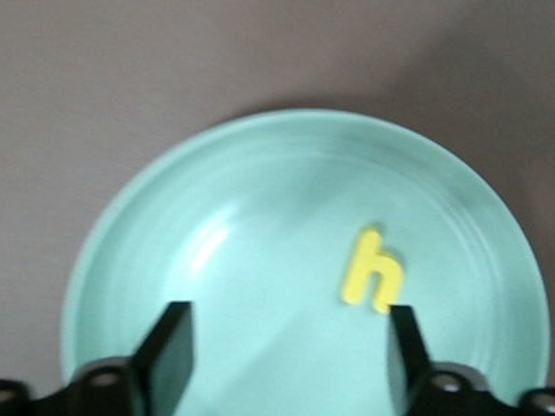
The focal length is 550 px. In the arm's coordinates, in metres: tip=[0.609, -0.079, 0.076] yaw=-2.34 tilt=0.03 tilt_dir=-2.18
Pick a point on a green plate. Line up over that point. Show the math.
Green plate: pixel (271, 217)
Spot straight below the gripper: (295, 266)
Error right in the image ~ -0.010 m
Error up in the image ~ 0.022 m
Image right, in the arm's axes = (cos(yaw), sin(yaw)) = (cos(-2.34), sin(-2.34)) = (-0.696, -0.718)
Image up, in the arm's axes = (-sin(yaw), cos(yaw)) = (0.718, -0.696)
Move = error right * image right + error up * image up = -0.010 * (-0.696, -0.718) + 0.022 * (0.718, -0.696) = (0.023, -0.008) m
Goal = tip + move = (0.609, -0.079) + (0.023, -0.008) = (0.632, -0.087) m
Distance to move = sqrt(0.023**2 + (-0.008)**2) = 0.024 m
Lined up to begin with (within 0.02 m)? 0.024 >= 0.02, so no
